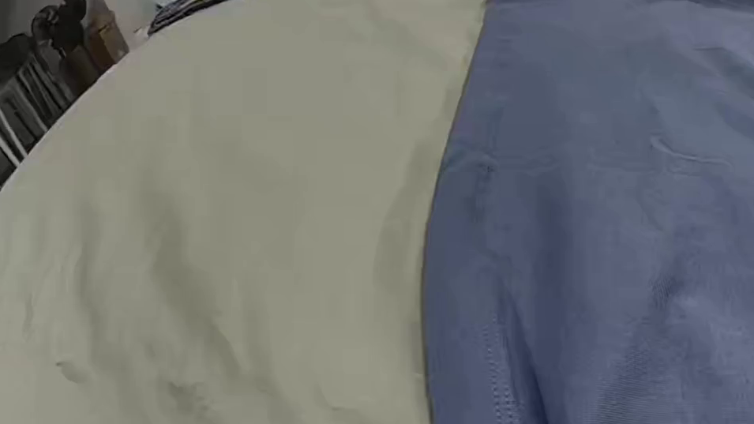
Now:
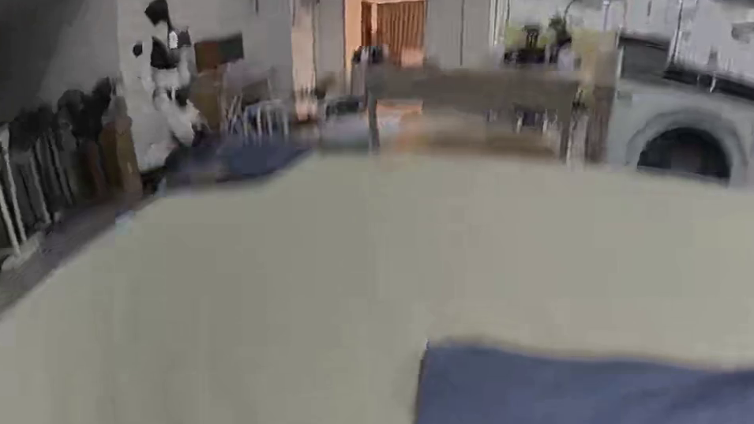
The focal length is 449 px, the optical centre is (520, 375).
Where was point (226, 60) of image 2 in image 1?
out of view
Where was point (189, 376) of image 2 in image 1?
[173, 142]
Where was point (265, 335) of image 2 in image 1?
[259, 83]
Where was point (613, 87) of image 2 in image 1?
out of view
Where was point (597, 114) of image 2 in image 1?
out of view
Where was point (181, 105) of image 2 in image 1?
out of view
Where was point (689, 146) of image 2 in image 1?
out of view
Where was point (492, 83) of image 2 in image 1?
out of view
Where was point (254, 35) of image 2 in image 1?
out of view
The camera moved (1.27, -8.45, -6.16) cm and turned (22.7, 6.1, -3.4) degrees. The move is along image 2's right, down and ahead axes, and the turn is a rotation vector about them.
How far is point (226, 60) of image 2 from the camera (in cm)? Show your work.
In image 1: out of view, so can't triangulate
Depth by eye ≈ 340.8 cm
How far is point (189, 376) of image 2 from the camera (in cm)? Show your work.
In image 1: (173, 142)
Lens distortion: too large to triangulate
Depth by eye ≈ 31.0 cm
